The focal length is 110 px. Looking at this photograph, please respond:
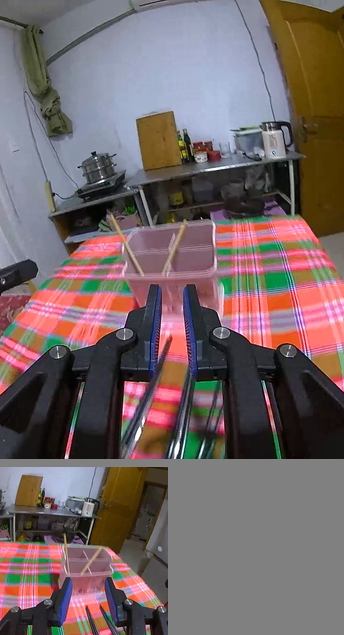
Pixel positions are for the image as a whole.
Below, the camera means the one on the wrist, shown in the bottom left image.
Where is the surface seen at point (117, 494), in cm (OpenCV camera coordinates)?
(50.8, -87.3, 155.2)

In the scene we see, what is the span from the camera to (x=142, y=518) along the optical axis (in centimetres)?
346.8

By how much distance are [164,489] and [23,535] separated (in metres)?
3.411

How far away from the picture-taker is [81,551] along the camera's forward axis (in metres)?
0.366

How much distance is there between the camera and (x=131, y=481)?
1519 millimetres

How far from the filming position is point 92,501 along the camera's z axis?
4.455 feet

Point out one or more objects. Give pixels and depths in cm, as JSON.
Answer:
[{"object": "dark metal utensils", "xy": [94, 630], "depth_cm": 25.3}]

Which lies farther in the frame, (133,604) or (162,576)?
(162,576)

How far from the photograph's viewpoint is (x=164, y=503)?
221.8cm

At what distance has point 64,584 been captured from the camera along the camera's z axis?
4.17 inches

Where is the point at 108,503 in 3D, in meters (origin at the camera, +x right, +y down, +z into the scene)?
(0.362, -0.698, 1.565)

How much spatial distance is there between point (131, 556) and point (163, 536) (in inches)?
57.56

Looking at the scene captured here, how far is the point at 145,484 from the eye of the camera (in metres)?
2.683

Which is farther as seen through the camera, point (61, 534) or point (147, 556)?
point (147, 556)

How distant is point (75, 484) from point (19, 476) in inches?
33.86

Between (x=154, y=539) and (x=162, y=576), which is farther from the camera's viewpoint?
(x=154, y=539)

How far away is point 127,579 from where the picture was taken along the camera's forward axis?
479 mm

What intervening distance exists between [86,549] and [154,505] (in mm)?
3883
